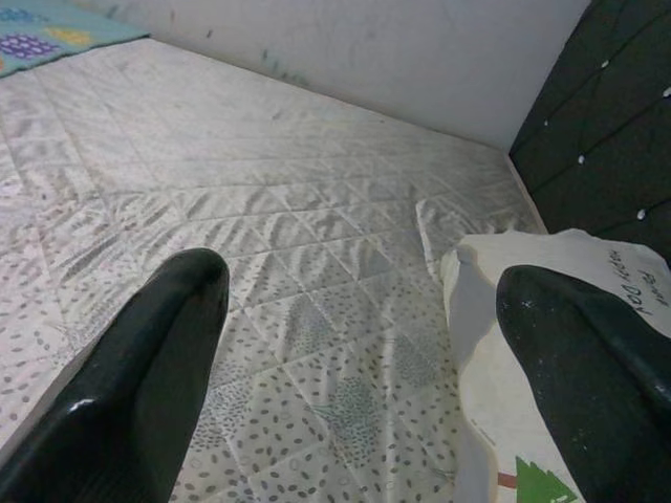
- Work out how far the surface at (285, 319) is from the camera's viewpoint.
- The surface at (285, 319) appears at a camera distance of 22.4 in.
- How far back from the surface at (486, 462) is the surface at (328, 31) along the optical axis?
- Measured from the camera, the surface at (328, 31) sits behind the surface at (486, 462) by 35.2 in.
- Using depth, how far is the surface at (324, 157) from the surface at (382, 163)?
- distance from the surface at (324, 157) to the surface at (382, 163) is roughly 6.1 in
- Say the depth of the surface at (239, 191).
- The distance from the camera to the surface at (239, 191) is 30.9 in.
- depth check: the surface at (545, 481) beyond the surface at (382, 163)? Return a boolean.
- false
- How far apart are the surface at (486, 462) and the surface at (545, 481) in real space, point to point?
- In the real scene, the surface at (486, 462) and the surface at (545, 481) are separated by 2.1 in, point to point.
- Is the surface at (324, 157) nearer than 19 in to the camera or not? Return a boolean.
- false
